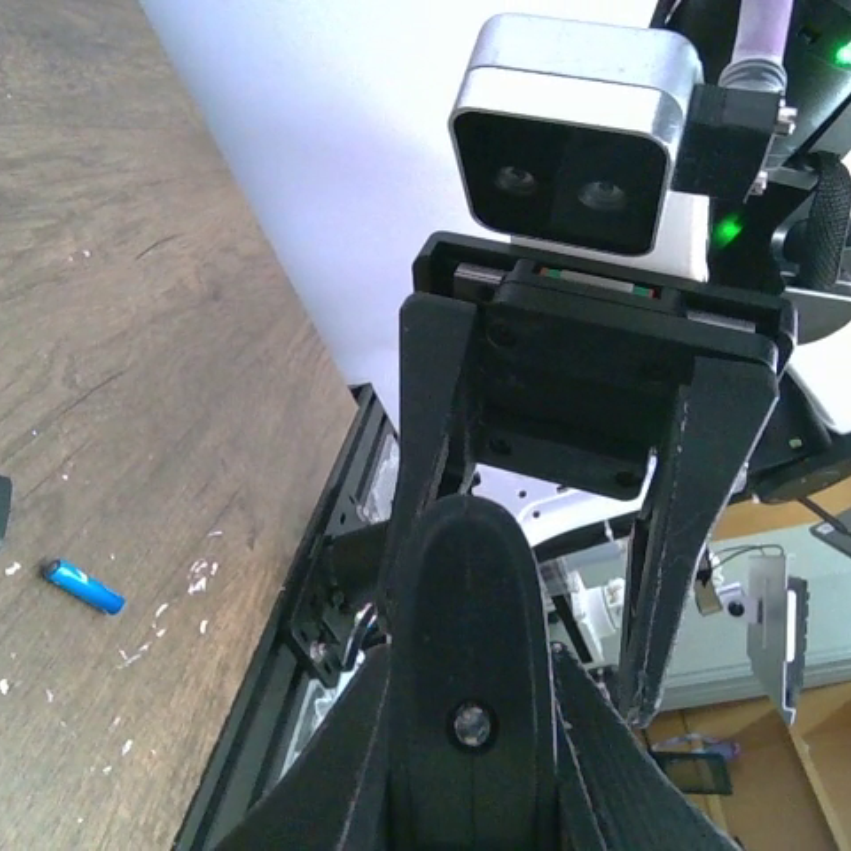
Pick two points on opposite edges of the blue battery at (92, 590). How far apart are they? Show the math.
Real size ≈ 4.4 cm
Opposite edges: (45, 564), (121, 607)
Apparent size = √((121 − 45)² + (607 − 564)²) = 87 px
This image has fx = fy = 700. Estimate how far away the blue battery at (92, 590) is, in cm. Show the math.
Distance from the camera = focal length × real size ÷ apparent size = 700 × 4.4 ÷ 87 = 35.4 cm
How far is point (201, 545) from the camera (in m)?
0.45
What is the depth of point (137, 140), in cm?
54.0
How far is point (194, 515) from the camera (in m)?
0.45
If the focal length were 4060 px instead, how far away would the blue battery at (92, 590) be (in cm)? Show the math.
Distance from the camera = focal length × real size ÷ apparent size = 4060 × 4.4 ÷ 87 = 205.3 cm
